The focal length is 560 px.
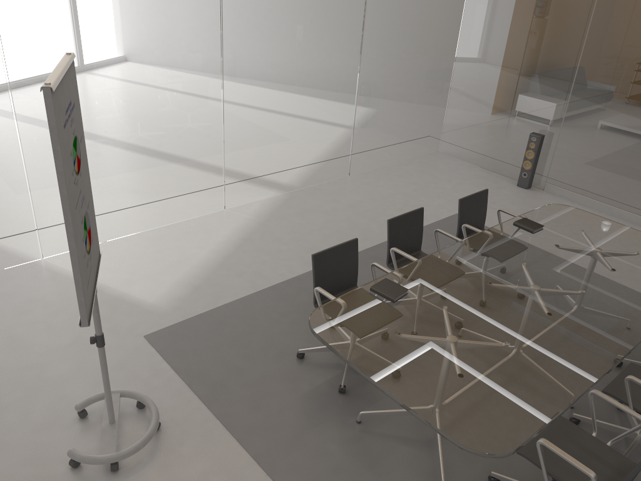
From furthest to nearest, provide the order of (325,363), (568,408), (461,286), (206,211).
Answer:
(206,211), (325,363), (461,286), (568,408)

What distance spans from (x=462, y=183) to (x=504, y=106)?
1176mm

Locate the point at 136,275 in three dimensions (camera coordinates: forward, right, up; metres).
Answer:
(4.76, -1.58, -0.30)

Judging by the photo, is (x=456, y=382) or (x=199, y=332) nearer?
(x=456, y=382)

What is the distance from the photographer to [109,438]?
10.1 ft

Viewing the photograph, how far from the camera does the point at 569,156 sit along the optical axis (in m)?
6.79

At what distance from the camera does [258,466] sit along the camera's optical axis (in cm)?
312

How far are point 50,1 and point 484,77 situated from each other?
5.32m

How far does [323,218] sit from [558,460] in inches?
145

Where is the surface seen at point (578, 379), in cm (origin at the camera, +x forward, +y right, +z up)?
(286, 133, -71)

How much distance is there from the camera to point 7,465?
3.01 m

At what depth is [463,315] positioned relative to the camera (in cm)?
329

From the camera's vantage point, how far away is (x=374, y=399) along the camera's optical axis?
3.64 meters

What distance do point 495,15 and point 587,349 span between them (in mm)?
5303

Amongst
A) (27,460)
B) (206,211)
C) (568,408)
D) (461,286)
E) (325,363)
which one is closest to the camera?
(568,408)

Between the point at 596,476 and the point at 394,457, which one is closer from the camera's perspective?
the point at 596,476

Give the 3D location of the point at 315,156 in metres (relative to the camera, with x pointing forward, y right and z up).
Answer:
(6.62, -0.06, 1.00)

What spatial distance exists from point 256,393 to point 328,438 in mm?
582

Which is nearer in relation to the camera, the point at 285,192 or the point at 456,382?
the point at 456,382

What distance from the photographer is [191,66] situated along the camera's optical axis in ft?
16.8

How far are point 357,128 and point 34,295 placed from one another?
13.5 ft

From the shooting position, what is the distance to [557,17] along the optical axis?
647cm

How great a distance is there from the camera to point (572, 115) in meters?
6.64
